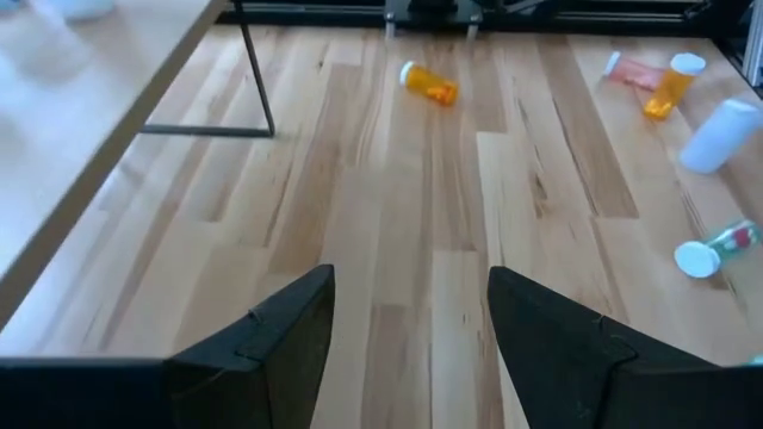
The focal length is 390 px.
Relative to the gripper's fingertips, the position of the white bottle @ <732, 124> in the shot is higher.
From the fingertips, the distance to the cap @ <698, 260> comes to 11.2 inches.
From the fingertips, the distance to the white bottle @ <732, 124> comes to 14.5 inches.
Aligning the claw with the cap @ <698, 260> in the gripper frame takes 8.8 inches right and 2.8 inches down.
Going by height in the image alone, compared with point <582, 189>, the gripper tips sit lower.
